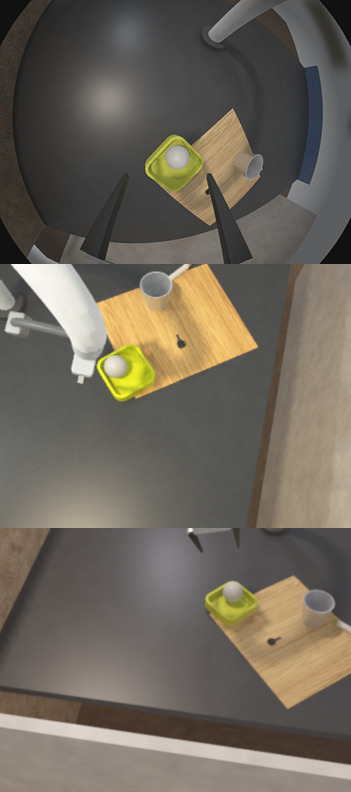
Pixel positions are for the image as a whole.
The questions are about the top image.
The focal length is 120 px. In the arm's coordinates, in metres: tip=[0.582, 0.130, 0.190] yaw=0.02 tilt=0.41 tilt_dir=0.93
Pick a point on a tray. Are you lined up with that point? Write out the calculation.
Tray: pixel (169, 174)
Spot straight below the gripper: (154, 144)
Gap right in the image ≈ 0.033 m
Gap up in the image ≈ -0.084 m
Image right, in the arm's axes = (cos(yaw), sin(yaw)) = (cos(0.02), sin(0.02)) = (1.000, 0.020)
Image up, in the arm's axes = (-sin(yaw), cos(yaw)) = (-0.020, 1.000)
Move = gap right × image right + gap up × image up = 0.033 × (1.000, 0.020) + (-0.084) × (-0.020, 1.000) = (0.035, -0.083) m
Target = tip + move = (0.582, 0.130) + (0.035, -0.083) = (0.617, 0.047) m
Distance to move = √(0.035² + (-0.083)²) = 0.090 m
Lined up (within 0.02 m)? 0.090 ≥ 0.02, so no
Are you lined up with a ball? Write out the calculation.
Ball: pixel (177, 157)
Spot straight below the gripper: (154, 144)
Gap right in the image ≈ 0.042 m
Gap up in the image ≈ -0.017 m
Image right, in the arm's axes = (cos(yaw), sin(yaw)) = (cos(0.02), sin(0.02)) = (1.000, 0.020)
Image up, in the arm's axes = (-sin(yaw), cos(yaw)) = (-0.020, 1.000)
Move = gap right × image right + gap up × image up = 0.042 × (1.000, 0.020) + (-0.017) × (-0.020, 1.000) = (0.042, -0.016) m
Target = tip + move = (0.582, 0.130) + (0.042, -0.016) = (0.624, 0.114) m
Distance to move = √(0.042² + (-0.016)²) = 0.045 m
Lined up (within 0.02 m)? 0.045 ≥ 0.02, so no
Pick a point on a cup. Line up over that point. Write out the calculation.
Cup: pixel (243, 162)
Spot straight below the gripper: (154, 144)
Gap right in the image ≈ 0.242 m
Gap up in the image ≈ -0.064 m
Image right, in the arm's axes = (cos(yaw), sin(yaw)) = (cos(0.02), sin(0.02)) = (1.000, 0.020)
Image up, in the arm's axes = (-sin(yaw), cos(yaw)) = (-0.020, 1.000)
Move = gap right × image right + gap up × image up = 0.242 × (1.000, 0.020) + (-0.064) × (-0.020, 1.000) = (0.243, -0.059) m
Target = tip + move = (0.582, 0.130) + (0.243, -0.059) = (0.825, 0.071) m
Distance to move = √(0.243² + (-0.059)²) = 0.250 m
Lined up before the move (within 0.02 m)? 0.250 ≥ 0.02, so no
